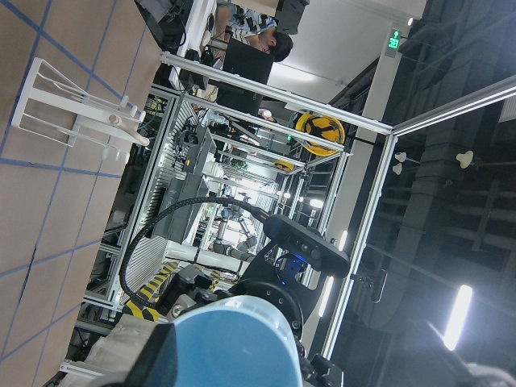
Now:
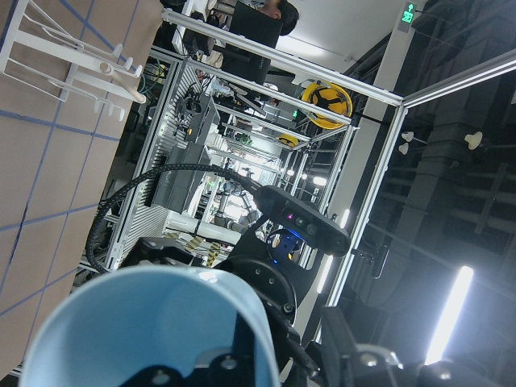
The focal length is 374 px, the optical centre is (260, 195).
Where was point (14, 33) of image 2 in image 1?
[28, 90]
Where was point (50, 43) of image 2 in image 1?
[61, 98]
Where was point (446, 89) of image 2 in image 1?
[433, 119]
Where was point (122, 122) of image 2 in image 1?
[126, 162]
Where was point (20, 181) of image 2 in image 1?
[30, 224]
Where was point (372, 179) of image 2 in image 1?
[368, 203]
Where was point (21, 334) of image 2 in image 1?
[27, 374]
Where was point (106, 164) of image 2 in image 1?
[108, 201]
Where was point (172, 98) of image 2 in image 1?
[171, 132]
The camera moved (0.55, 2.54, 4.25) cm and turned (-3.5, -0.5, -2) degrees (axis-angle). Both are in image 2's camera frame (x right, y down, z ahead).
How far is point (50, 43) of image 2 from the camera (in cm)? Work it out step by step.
Match in image 1: (61, 98)
Lens distortion: small
Without the rotation = (61, 98) rotated by (3.5, 0.5, 2) degrees = (65, 67)
Disparity in y = 67 - 43 = 24 px
Pixels from centre = 67 - 195 = -128 px
Depth = (focal length * move down - pixels from centre * move ahead) / disparity = (374 * 2.54 - (-128) * 4.25) / 24 = (949.96 - (-544)) / 24 = 1493.96 / 24 = 62.2 cm
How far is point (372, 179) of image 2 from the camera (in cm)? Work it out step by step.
Match in image 1: (368, 203)
Lens distortion: small
Without the rotation = (368, 203) rotated by (3.5, 0.5, 2) degrees = (372, 184)
Disparity in y = 184 - 179 = 5 px, too small to triangulate
Depth by eye ≈ 138.4 cm
